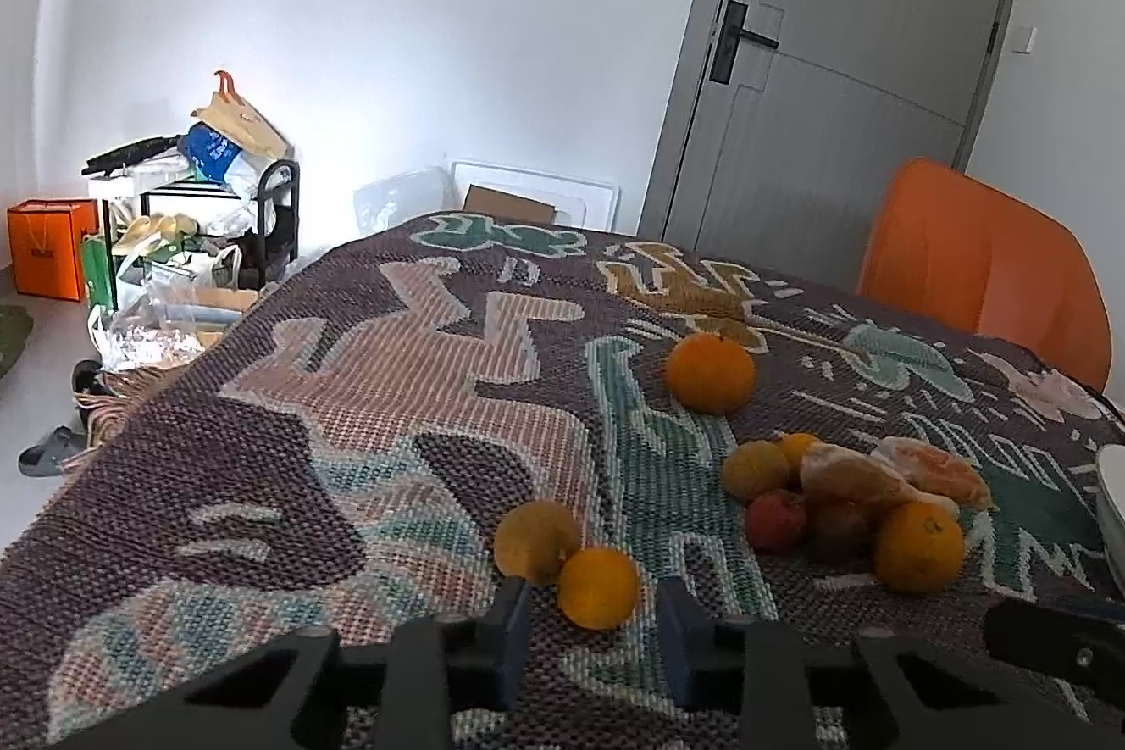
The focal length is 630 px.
**Question:** Should a person facing the camera turn right to look at the cloth at column 334, row 418?
**Answer:** Yes.

**Question:** Dragging the cloth at column 334, row 418 to the right in the image: away from the centre or toward the centre?
**Answer:** Toward the centre.

